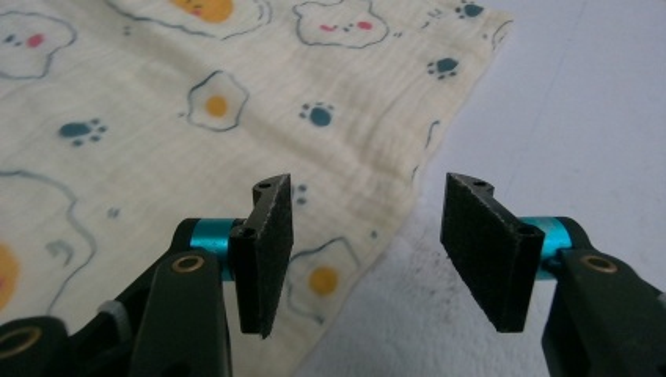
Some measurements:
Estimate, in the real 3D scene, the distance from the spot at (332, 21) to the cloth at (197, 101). 3.6 in
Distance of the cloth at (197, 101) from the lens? 6.1 in
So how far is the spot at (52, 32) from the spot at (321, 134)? 5.7 in
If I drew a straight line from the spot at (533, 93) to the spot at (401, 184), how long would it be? 3.9 in
